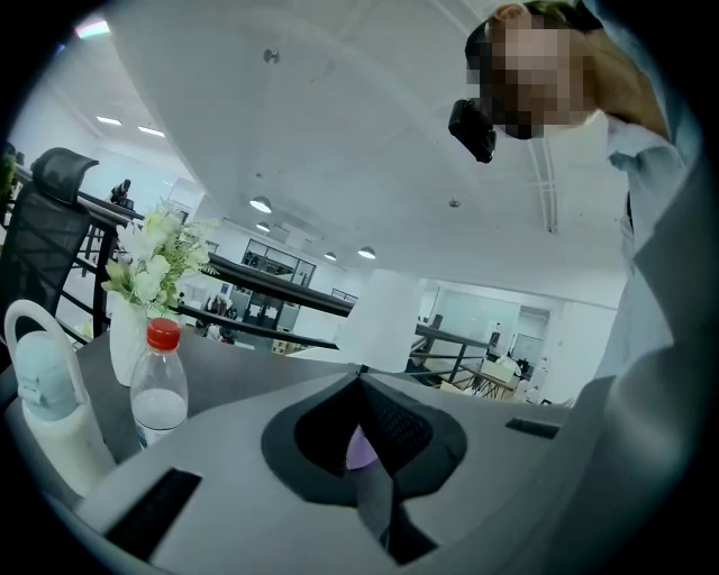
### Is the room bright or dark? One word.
Bright

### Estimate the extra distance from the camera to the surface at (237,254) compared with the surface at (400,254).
approximately 1.01 metres

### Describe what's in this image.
A fisheye view of an office-like space shows a dark table with a flower vase and bottles, a gray case with a dark opening in front, and a person with a pixelated face leaning in at the upper right.

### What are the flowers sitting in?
The flowers are in a white vase.

